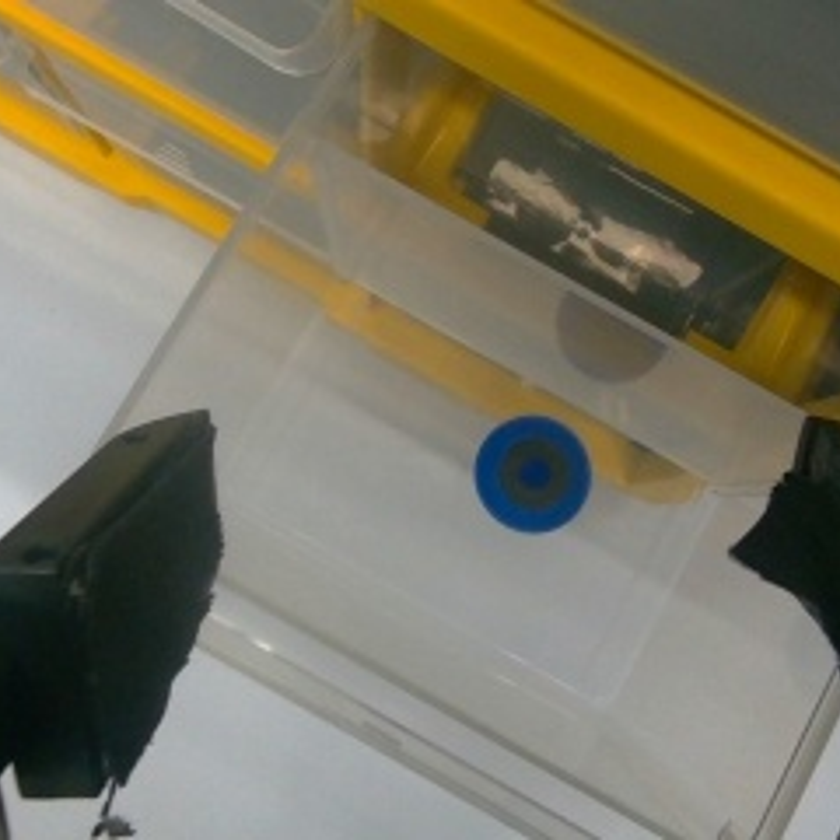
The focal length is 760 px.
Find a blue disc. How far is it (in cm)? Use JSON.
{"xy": [533, 477], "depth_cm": 18.8}
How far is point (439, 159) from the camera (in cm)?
20.6
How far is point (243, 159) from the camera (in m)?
0.211
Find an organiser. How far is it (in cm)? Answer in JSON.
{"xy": [568, 663], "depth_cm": 30.8}
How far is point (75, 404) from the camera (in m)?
0.310
